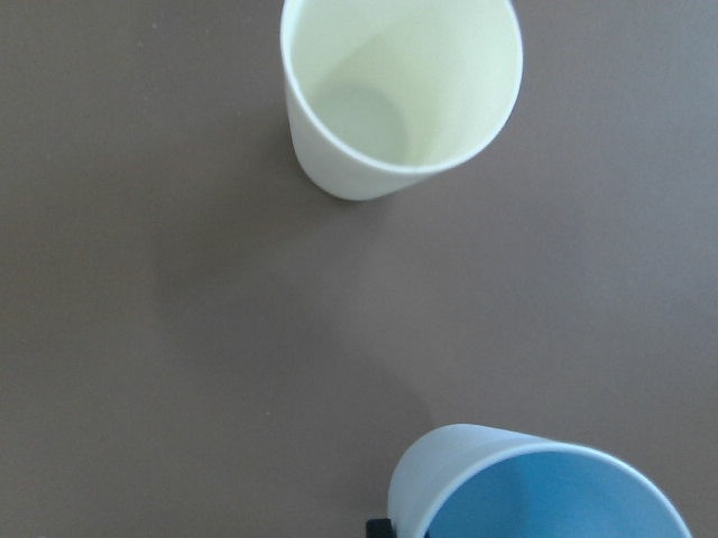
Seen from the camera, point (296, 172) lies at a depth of 221 mm.
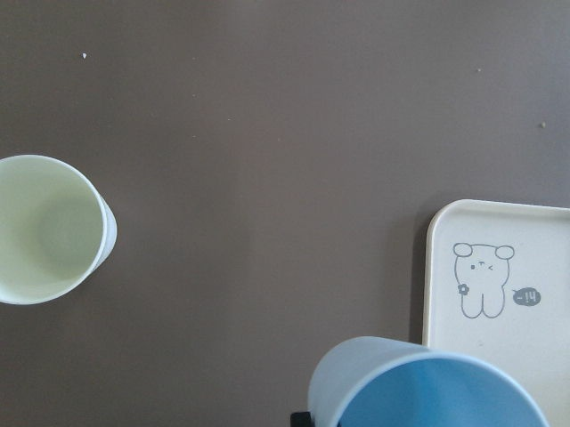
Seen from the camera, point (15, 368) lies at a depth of 280 mm.
